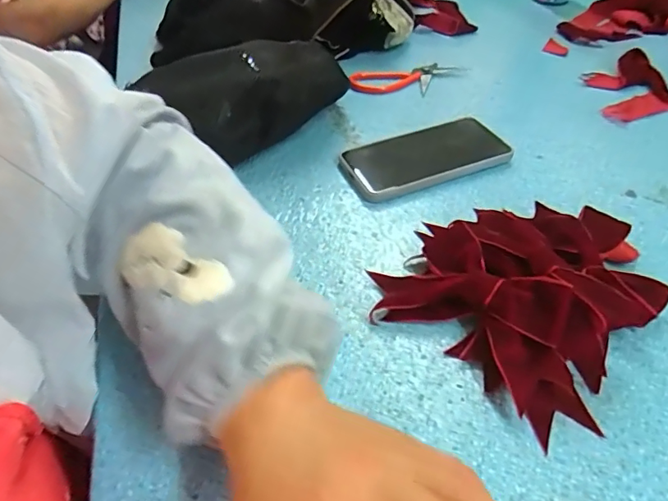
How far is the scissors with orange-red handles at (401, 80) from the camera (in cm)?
63.1
